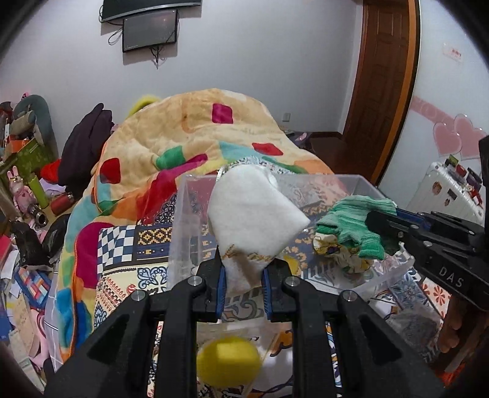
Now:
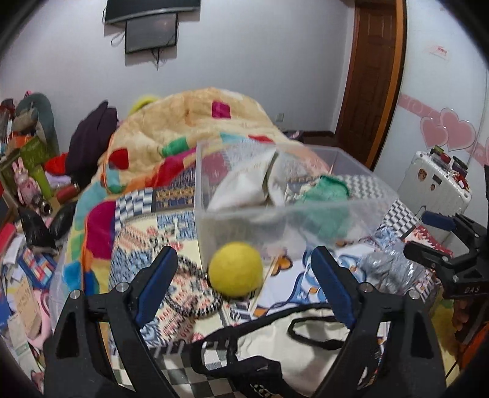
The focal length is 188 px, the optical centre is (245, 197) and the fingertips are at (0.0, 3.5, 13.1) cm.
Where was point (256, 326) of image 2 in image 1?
out of view
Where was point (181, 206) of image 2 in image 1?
[165, 256]
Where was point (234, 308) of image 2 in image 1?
[226, 392]
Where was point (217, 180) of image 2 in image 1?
[209, 219]
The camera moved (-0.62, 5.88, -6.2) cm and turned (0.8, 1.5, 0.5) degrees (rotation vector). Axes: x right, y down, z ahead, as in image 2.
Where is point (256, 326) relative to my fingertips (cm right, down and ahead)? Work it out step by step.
Same point in image 1: out of view, so can't triangulate
Depth by eye ≈ 12.0 cm
Right of the camera ≈ 0.9 cm
Down from the camera ≈ 9.8 cm
From the fingertips = (right, down, depth) - fingertips = (0.9, 9.8, 12.0) - (0.0, 3.5, 13.1) = (0.9, 6.3, -1.1) cm
Would the fingertips close on that exact spot? no
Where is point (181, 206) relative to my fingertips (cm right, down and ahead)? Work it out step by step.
Same point in image 1: (165, 256)
Lens distortion: too large to triangulate
Depth by eye ≈ 25.8 cm
Right of the camera ≈ -9.2 cm
Down from the camera ≈ 1.2 cm
From the fingertips = (right, down, depth) - fingertips = (-9.2, 1.2, 25.8) - (0.0, 3.5, 13.1) = (-9.2, -2.3, 12.7) cm
Would the fingertips close on that exact spot? no
